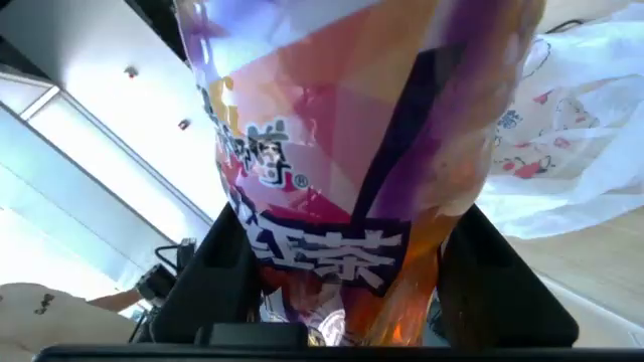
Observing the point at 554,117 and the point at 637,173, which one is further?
the point at 554,117

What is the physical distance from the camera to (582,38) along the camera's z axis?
41.2cm

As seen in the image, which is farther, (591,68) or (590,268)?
(591,68)

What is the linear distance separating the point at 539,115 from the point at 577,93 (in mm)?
50

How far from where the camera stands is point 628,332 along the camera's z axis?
0.820ft

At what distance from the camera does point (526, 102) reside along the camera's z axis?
0.467 m

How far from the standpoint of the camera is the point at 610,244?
0.297m

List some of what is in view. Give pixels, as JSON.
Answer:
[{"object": "bottle", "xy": [351, 151]}]

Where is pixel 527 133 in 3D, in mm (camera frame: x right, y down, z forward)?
(297, -69, 462)

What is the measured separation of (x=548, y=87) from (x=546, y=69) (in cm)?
2.5

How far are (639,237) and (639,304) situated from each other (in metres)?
0.062

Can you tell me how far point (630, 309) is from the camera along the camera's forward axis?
25.8 centimetres

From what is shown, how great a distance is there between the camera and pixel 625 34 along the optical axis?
369 millimetres

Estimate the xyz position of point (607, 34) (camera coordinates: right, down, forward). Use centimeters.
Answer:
(34.5, -17.6, 38.8)

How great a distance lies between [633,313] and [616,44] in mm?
311

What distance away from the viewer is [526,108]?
0.468 metres

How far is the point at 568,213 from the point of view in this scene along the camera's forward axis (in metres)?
0.289
